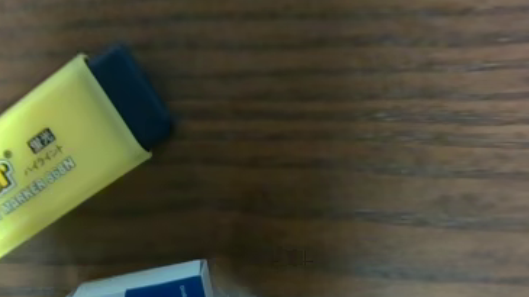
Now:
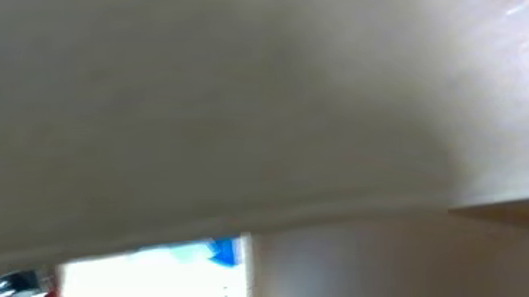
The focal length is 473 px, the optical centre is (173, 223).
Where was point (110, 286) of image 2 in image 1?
out of view
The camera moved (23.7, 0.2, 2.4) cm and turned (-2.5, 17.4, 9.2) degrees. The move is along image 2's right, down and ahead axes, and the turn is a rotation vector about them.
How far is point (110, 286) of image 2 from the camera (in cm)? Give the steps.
Match in image 1: out of view, so can't triangulate
Depth ≈ 14.1 cm
